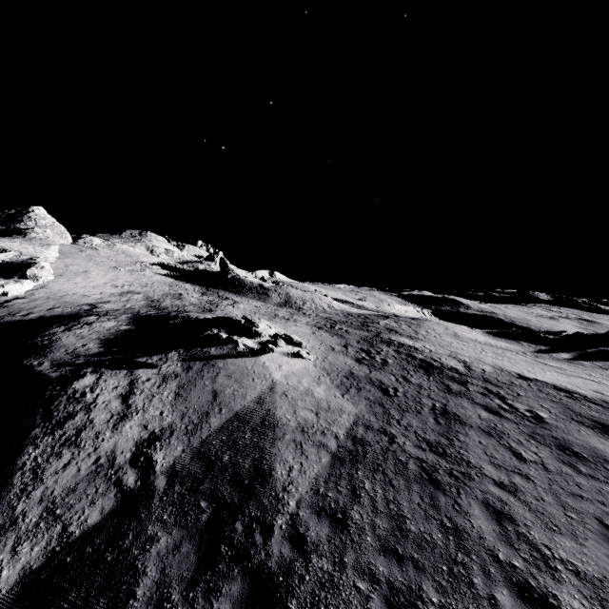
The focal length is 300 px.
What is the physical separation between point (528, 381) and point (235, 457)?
57.0ft

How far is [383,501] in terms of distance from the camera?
7.84 m

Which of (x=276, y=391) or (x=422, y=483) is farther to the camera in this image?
(x=276, y=391)

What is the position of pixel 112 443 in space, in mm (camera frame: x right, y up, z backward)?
(-5830, -4238, -9258)

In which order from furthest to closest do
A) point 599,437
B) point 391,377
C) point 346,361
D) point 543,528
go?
point 346,361 > point 391,377 > point 599,437 > point 543,528

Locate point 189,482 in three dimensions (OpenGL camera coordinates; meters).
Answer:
(-3.16, -4.92, -8.40)

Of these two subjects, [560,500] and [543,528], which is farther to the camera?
[560,500]

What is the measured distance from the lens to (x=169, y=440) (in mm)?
9930

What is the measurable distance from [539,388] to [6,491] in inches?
865

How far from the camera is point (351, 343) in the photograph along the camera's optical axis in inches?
863

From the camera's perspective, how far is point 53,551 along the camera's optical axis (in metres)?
6.52

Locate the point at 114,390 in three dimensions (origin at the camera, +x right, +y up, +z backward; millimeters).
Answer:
(-7140, -3239, -11453)

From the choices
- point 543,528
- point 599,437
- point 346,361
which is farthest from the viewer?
point 346,361

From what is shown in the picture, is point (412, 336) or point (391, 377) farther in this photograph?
point (412, 336)

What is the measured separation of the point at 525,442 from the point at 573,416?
457cm

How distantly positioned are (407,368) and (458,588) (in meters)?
12.3

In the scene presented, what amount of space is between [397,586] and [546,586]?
285 cm

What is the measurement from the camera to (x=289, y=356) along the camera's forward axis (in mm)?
17094

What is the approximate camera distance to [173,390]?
40.6 ft

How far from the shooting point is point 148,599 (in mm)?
5527

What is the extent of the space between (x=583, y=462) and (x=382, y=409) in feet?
21.2

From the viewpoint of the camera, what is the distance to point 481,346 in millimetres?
27281

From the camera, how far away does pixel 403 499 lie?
7922mm
